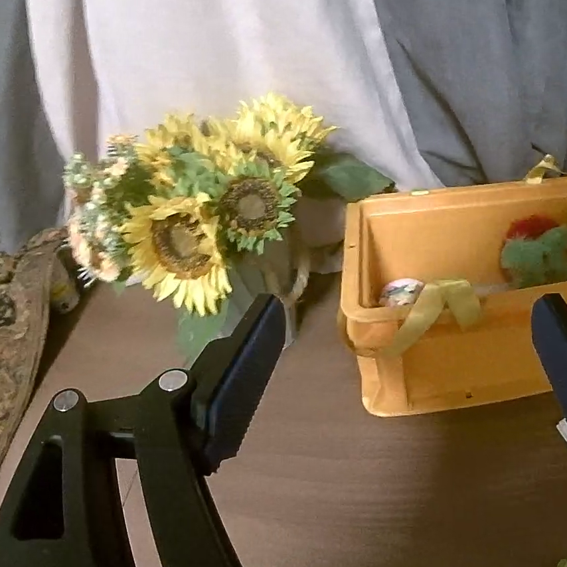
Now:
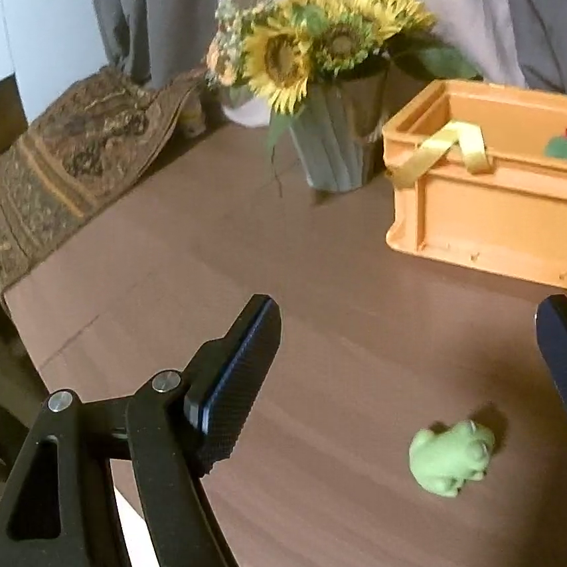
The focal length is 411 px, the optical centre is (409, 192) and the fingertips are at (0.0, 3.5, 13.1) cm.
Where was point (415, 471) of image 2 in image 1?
out of view
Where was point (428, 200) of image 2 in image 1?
[409, 360]
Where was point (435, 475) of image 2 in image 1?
out of view
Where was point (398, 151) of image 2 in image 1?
[370, 329]
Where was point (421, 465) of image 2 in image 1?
out of view
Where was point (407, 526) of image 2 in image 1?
out of view
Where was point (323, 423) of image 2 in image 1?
out of view
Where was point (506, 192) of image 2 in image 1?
[493, 328]
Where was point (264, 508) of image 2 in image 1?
out of view
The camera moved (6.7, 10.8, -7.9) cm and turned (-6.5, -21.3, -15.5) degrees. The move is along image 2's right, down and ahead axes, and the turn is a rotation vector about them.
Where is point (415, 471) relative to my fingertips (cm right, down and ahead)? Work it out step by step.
In image 1: out of view, so can't triangulate
Depth by eye ≈ 23.0 cm
Right of the camera ≈ 0.4 cm
Down from the camera ≈ 18.7 cm
Offset = (right, down, depth) − fingertips = (0.4, 18.7, 23.0) − (0.0, 3.5, 13.1) = (0.4, 15.2, 9.9) cm
If I closed now, would that point be between the fingertips? no
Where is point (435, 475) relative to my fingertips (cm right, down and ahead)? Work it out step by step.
In image 1: out of view, so can't triangulate
Depth by eye ≈ 22.1 cm
Right of the camera ≈ 1.7 cm
Down from the camera ≈ 18.4 cm
Offset = (right, down, depth) − fingertips = (1.7, 18.4, 22.1) − (0.0, 3.5, 13.1) = (1.7, 14.9, 9.0) cm
If I closed now, would that point be between the fingertips? no
